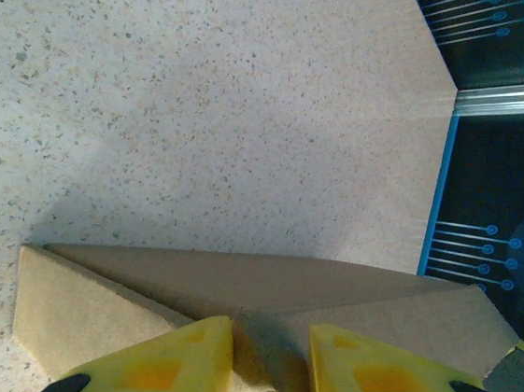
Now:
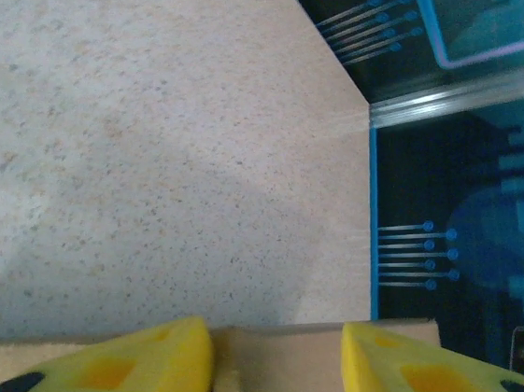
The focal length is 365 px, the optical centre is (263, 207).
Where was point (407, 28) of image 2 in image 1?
[522, 13]
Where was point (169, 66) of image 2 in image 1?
[262, 39]
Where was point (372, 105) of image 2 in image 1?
[460, 92]
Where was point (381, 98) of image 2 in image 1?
[472, 86]
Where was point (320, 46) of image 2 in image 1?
[418, 23]
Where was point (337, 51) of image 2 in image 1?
[435, 30]
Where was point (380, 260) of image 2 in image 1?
[431, 254]
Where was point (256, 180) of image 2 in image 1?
[324, 158]
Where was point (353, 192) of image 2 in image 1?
[419, 182]
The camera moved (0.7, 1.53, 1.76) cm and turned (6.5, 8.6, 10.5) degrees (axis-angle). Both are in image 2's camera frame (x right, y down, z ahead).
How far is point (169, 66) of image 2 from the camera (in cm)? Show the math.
In image 1: (262, 39)
Lens distortion: small
Corrected for the turn = (262, 39) rotated by (-6.5, -8.6, -10.5) degrees = (182, 92)
Shift in y = 92 − 66 = 26 px
Pixels from centre = 92 − 207 = -115 px
Depth = (focal length × move down − pixels from centre × move ahead) / shift = (365 × 1.53 − (-115) × 1.76) / 26 = (558.45 − (-202.4)) / 26 = 760.85 / 26 = 29.3 cm
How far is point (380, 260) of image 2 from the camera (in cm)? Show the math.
In image 1: (431, 254)
Lens distortion: small
Corrected for the turn = (431, 254) rotated by (-6.5, -8.6, -10.5) degrees = (380, 267)
Shift in y = 267 − 260 = 7 px, too small to triangulate
Depth ≈ 71.9 cm
